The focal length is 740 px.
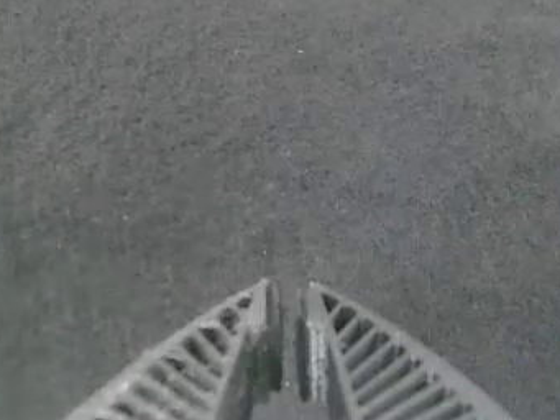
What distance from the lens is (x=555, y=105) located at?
0.220 meters

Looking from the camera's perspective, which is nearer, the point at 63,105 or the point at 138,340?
the point at 138,340

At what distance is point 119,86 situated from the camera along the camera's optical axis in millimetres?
216

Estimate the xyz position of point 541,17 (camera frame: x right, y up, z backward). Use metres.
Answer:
(0.085, 0.063, -0.234)

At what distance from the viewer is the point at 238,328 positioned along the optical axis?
119 millimetres

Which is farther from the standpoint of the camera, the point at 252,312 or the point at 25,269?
the point at 25,269

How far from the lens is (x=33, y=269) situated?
19.2 centimetres

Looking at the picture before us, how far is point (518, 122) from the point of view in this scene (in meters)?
0.216

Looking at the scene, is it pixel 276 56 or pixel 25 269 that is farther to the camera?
pixel 276 56

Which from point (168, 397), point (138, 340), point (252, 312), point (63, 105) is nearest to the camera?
point (168, 397)

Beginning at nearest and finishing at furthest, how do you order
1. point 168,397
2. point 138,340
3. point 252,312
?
point 168,397, point 252,312, point 138,340

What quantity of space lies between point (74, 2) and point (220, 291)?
104mm

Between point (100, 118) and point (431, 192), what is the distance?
9.4 centimetres

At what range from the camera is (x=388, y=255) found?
7.63 inches

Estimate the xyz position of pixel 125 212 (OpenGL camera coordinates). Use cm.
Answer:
(-4.0, -0.1, -19.8)

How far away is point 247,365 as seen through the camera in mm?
117

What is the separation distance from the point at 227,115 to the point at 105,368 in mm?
76

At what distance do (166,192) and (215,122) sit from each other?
0.026m

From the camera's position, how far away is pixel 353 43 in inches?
8.84

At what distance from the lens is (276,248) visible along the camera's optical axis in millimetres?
194

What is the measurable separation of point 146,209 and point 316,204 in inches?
1.75

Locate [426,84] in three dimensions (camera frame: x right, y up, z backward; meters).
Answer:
(0.044, 0.038, -0.219)
